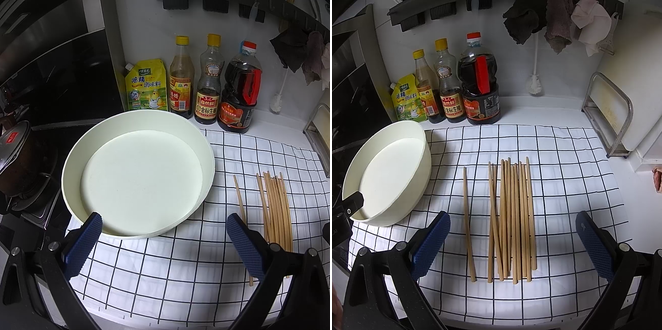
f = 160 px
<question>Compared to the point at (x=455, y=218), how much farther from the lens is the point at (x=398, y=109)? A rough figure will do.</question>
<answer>17 centimetres</answer>
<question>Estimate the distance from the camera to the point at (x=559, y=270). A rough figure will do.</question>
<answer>20 centimetres</answer>
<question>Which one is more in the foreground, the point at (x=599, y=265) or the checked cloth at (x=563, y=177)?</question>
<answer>The point at (x=599, y=265)</answer>
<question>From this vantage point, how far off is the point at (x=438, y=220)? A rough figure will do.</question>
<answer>9 centimetres</answer>
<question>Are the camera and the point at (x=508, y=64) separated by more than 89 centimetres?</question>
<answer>No</answer>
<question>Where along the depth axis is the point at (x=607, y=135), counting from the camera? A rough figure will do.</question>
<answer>35 centimetres</answer>
